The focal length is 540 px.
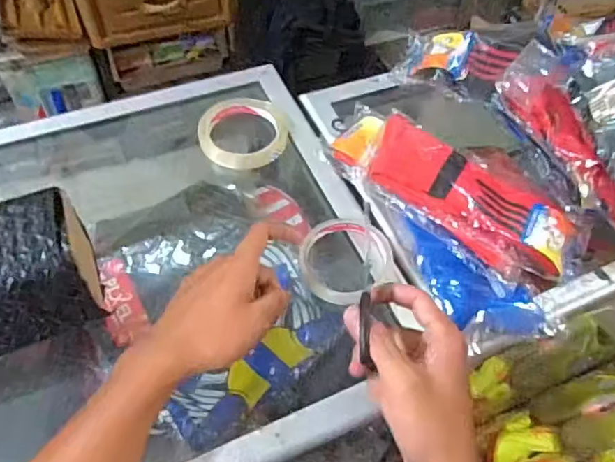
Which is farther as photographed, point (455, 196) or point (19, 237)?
point (455, 196)

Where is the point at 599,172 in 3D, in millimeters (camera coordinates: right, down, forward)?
(304, -60, 549)

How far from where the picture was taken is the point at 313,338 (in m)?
0.537

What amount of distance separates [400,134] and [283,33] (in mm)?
1273

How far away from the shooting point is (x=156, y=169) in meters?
2.086

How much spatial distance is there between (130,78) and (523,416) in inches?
58.08

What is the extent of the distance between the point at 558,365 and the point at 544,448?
22.7cm

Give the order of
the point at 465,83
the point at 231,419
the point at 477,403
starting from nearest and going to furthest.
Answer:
the point at 231,419 < the point at 465,83 < the point at 477,403

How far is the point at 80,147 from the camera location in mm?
2037

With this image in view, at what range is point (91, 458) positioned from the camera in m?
0.356

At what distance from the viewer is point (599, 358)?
149.6 cm

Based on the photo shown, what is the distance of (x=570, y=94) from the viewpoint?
553 mm

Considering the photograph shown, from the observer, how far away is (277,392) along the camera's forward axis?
0.508 metres

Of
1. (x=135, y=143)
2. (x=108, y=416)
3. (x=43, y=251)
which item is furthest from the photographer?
(x=135, y=143)

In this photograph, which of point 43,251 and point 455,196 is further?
point 455,196

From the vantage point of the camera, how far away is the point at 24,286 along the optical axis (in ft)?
1.337

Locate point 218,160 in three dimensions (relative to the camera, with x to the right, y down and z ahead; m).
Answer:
(-0.100, -0.079, 0.611)

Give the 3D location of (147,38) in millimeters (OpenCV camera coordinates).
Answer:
(-467, -562, 1599)

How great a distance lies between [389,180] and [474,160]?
0.108 m

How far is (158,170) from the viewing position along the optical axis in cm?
209.4

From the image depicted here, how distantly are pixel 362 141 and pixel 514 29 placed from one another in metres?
0.251

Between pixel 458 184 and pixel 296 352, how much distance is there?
23.8 centimetres
